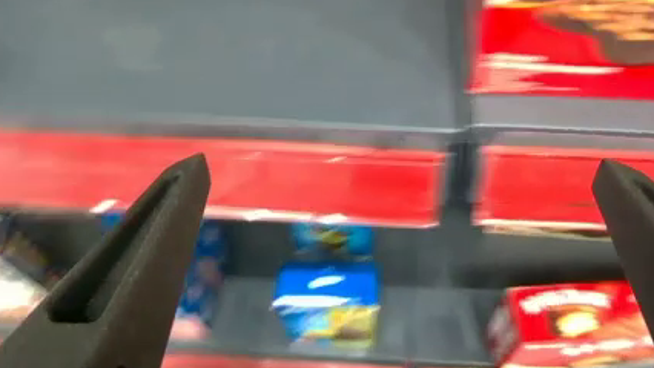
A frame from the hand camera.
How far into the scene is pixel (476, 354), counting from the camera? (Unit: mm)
541
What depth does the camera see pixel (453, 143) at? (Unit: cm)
21.4
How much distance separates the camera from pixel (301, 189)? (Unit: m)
0.231
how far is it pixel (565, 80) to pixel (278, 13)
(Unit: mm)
149
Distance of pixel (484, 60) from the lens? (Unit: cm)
20.9
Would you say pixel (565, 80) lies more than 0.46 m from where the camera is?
No
